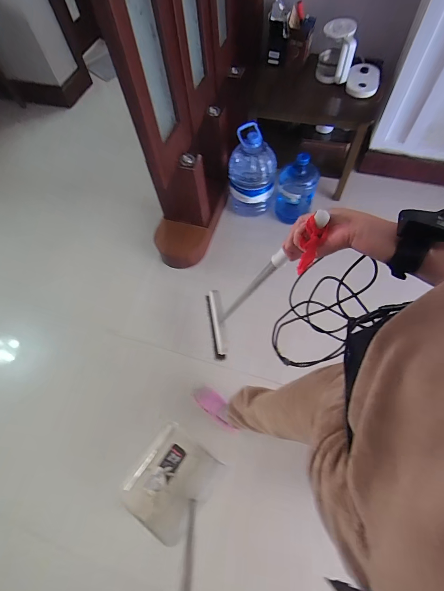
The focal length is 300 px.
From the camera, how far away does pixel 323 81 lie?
142.5cm

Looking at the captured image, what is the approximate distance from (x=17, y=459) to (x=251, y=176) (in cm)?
189.6

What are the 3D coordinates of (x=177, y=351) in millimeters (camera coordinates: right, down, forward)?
(-203, 255, 1392)

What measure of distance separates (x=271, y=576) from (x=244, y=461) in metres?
0.285

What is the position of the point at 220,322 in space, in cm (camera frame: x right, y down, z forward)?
(-0.7, 9.9, 113.5)

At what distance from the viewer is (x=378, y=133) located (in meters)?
1.647

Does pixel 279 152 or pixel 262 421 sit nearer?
pixel 262 421

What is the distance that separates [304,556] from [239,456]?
30.6 cm

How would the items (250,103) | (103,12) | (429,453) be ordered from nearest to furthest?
(429,453) → (103,12) → (250,103)

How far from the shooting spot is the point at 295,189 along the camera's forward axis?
150.4 cm

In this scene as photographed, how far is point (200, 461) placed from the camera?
962 mm

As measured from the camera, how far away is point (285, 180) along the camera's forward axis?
151.4 centimetres

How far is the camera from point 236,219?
1.660m

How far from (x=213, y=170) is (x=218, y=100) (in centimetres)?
31.2

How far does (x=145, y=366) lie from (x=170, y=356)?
0.152 metres

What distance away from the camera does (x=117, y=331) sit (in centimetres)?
143.8

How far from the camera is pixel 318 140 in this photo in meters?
1.679

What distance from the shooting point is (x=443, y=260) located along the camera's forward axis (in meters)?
0.396

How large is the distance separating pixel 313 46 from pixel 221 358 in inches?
56.81

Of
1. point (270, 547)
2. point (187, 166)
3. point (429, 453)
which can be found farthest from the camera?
point (187, 166)

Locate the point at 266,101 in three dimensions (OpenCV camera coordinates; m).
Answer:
(0.201, -0.874, 1.368)

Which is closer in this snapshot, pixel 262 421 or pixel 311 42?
pixel 262 421

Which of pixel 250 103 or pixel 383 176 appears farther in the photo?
pixel 383 176
